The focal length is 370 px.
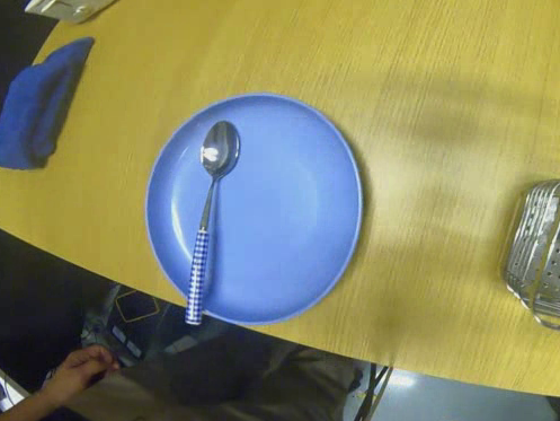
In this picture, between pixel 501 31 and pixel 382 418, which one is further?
pixel 382 418

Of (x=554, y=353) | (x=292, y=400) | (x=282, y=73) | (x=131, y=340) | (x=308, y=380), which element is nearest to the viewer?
(x=554, y=353)

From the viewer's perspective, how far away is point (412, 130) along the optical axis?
0.287 meters

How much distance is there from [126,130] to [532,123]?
0.416 meters

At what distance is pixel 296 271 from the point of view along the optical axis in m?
0.312

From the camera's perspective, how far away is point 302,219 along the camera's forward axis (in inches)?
12.41

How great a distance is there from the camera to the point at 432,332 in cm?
27.8

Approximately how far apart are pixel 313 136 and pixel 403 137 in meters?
0.074

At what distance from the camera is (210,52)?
366 millimetres

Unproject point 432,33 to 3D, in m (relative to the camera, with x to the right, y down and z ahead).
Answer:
(0.115, -0.192, 0.283)

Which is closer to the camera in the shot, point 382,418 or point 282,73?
point 282,73

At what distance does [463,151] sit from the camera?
271 mm

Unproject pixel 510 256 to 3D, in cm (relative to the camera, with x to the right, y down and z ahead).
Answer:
(17.1, 3.5, 23.5)

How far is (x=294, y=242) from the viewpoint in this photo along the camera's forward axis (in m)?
0.318

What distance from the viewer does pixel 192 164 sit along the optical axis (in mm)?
350

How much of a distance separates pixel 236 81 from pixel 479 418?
4.278 ft

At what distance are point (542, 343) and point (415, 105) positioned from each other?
10.48 inches

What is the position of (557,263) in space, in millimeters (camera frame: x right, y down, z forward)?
(213, 40, 227)

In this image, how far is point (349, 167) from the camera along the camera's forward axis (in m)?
0.281

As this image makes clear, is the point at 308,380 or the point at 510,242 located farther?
the point at 308,380

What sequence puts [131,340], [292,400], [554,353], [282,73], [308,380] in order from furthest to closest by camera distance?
[131,340] > [308,380] > [292,400] > [282,73] > [554,353]

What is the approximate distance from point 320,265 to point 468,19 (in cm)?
29.0

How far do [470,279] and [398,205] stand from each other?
0.304ft
